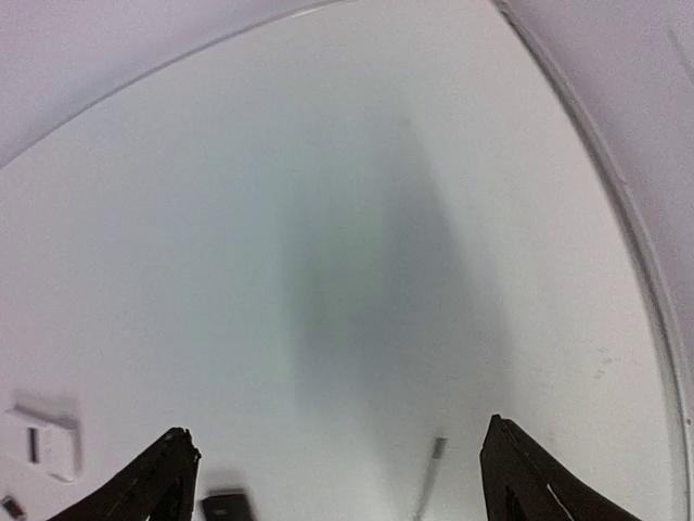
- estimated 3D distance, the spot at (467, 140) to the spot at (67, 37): 19.4 in.
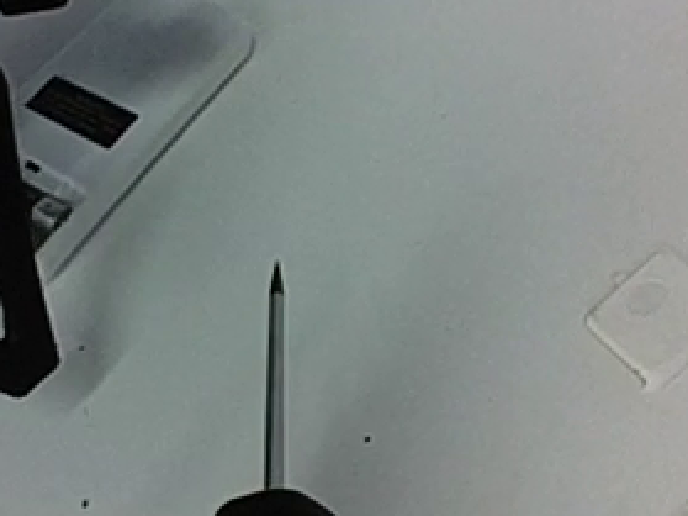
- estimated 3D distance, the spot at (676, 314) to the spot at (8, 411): 8.7 in.
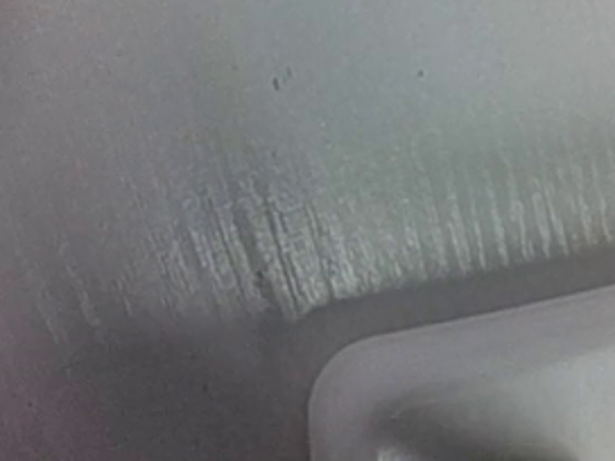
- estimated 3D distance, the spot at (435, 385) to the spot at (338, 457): 0.5 in.
